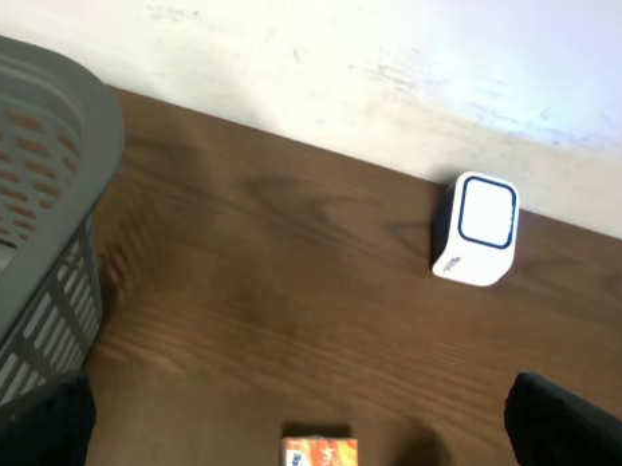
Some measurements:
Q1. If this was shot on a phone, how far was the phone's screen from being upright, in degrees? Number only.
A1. 57

